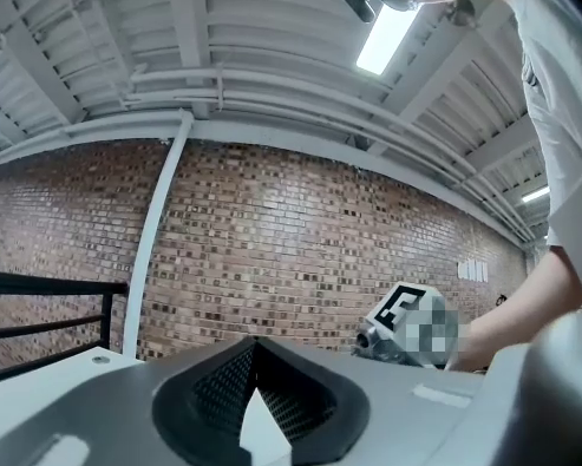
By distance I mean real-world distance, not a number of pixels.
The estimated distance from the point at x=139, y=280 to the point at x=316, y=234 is 1.39 m.
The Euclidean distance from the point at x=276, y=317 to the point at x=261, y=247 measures 0.55 m.
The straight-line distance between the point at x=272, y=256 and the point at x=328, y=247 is 0.49 m.
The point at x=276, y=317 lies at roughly 1.23 m from the camera.
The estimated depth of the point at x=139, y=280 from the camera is 0.89 m.
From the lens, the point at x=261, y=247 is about 1.36 m away.
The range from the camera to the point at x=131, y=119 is 1.24 m.
